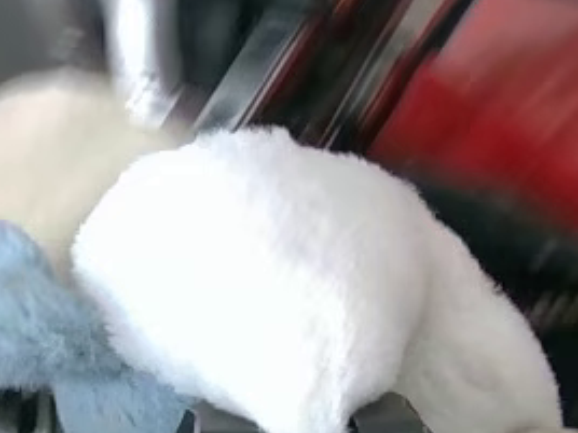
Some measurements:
Tell me: pixel column 225, row 362 or pixel column 171, row 67, which is nearer the camera?
Answer:
Pixel column 225, row 362.
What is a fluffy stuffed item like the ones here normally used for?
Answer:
Playing and cuddling
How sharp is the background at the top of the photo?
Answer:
Blurred, as if by motion
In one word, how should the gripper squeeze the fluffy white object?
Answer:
Gently
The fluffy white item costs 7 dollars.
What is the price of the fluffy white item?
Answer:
The fluffy white item costs 7 dollars.
What's the camera depth reading for the soft toy near column 305, row 291? Give it in m. Roughly is fine.
Answer:
0.09 m.
